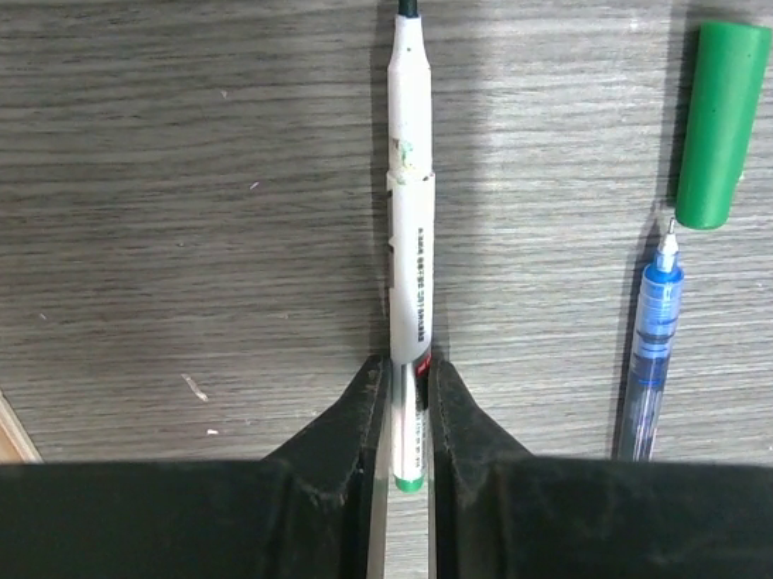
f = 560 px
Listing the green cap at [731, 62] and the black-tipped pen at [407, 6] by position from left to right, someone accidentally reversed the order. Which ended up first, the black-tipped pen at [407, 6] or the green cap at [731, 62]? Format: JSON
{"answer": "the green cap"}
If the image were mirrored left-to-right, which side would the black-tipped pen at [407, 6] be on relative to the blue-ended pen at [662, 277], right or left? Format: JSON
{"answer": "right"}
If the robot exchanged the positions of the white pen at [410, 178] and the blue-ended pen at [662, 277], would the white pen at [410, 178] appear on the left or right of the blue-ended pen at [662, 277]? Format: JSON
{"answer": "right"}
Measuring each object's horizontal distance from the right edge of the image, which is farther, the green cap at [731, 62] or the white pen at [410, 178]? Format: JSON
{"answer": "the white pen"}
